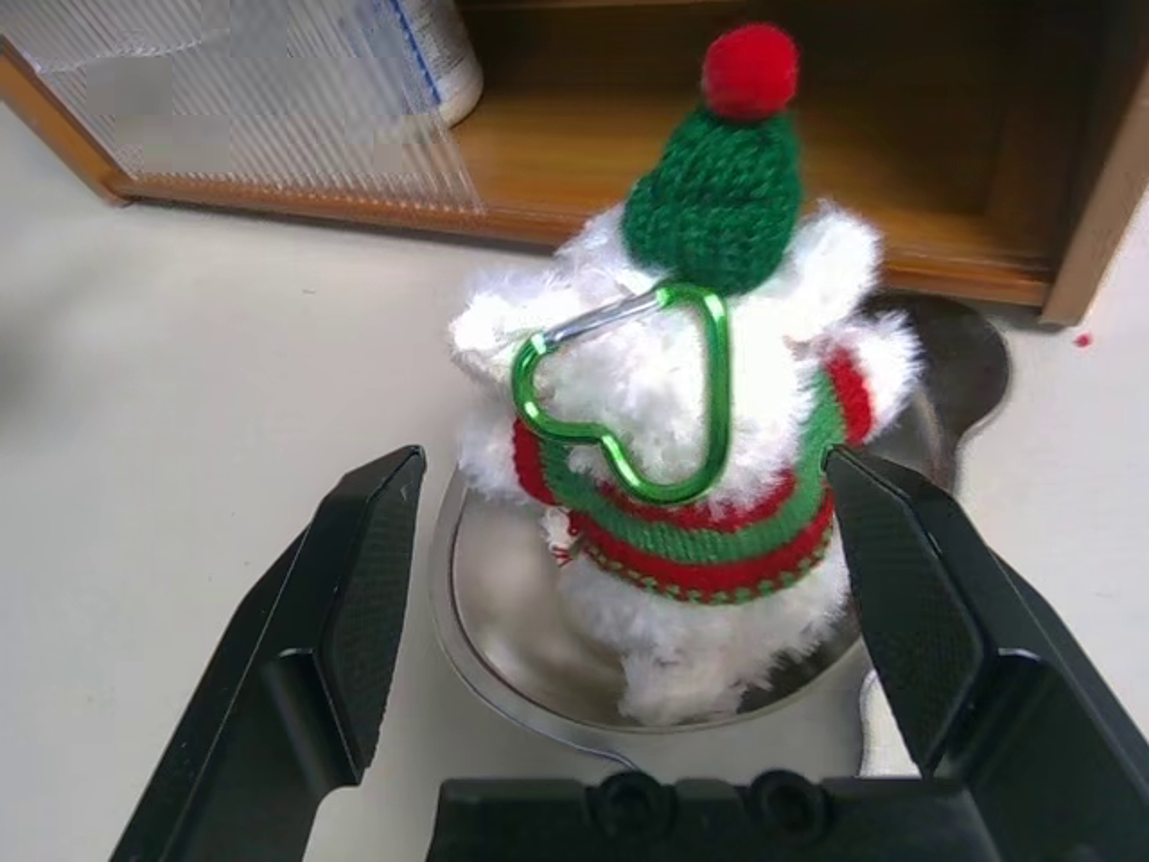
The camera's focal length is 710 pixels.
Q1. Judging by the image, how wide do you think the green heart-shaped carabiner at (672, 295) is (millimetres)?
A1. around 39 millimetres

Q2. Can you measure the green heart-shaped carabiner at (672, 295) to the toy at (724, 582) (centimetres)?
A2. around 6.3 centimetres

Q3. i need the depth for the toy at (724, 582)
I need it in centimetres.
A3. around 15.0 centimetres

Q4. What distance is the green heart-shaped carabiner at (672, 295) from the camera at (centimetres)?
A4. around 12.7 centimetres

